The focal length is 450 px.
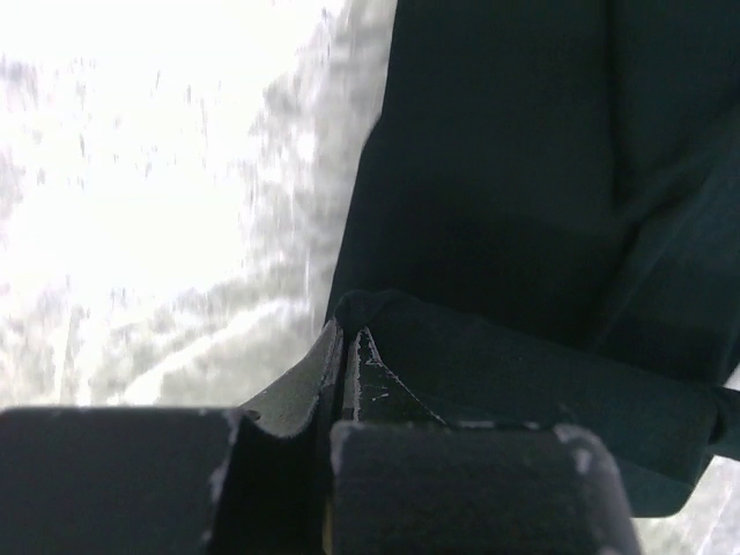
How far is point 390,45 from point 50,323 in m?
0.189

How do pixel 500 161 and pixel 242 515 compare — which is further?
pixel 500 161

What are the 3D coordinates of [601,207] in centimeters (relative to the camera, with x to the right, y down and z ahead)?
(10.8, -3.4, 20.8)

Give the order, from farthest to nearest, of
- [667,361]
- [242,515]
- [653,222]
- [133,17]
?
[667,361] → [653,222] → [133,17] → [242,515]

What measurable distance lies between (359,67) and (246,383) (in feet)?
0.514

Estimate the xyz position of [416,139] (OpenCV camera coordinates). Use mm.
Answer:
(20, -59, 188)

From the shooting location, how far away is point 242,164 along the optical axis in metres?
0.185

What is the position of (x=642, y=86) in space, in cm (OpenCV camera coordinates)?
(11.2, -7.9, 18.3)

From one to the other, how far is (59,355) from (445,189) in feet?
0.632

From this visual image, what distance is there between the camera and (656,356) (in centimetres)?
25.2

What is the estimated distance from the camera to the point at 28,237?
0.184 meters

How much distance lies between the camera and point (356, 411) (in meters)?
0.080

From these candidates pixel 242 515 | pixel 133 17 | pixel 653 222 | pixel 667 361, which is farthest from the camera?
pixel 667 361

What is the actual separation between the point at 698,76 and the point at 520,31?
77 millimetres

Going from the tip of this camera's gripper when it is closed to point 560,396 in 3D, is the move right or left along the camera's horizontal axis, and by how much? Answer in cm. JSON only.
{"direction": "right", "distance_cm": 8.2}

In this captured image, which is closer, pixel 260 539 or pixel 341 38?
pixel 260 539

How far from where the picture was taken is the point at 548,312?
0.229 m

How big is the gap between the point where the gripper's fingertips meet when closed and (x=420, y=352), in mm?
31

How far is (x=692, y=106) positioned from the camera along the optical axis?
187 mm

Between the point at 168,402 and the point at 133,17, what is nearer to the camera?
the point at 133,17

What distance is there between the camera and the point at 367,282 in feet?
0.699

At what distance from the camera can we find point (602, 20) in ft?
0.573

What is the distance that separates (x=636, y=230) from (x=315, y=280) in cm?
15.4

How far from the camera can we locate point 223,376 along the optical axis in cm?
22.6

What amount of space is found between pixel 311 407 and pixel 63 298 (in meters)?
0.171

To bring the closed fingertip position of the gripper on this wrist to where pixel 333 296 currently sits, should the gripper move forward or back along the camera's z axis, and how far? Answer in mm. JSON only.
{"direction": "forward", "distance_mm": 65}

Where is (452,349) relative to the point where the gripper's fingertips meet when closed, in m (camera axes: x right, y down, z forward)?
(0.038, 0.009, 0.022)
